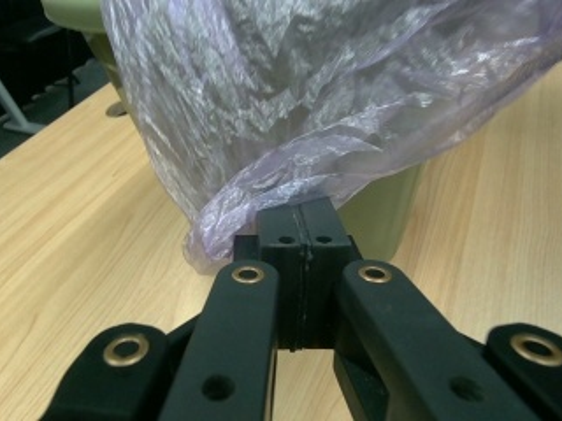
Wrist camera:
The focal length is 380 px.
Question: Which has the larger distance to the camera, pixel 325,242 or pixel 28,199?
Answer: Pixel 28,199

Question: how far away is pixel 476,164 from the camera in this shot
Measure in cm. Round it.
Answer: 34 cm

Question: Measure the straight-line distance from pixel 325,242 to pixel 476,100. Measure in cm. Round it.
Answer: 6 cm

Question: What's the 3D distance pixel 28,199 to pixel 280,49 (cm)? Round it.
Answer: 37 cm

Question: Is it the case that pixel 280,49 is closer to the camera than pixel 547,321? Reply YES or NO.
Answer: YES

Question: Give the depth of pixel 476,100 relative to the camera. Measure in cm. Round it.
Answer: 11 cm

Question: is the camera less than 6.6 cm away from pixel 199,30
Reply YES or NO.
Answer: NO

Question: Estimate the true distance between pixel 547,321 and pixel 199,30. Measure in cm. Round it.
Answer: 25 cm

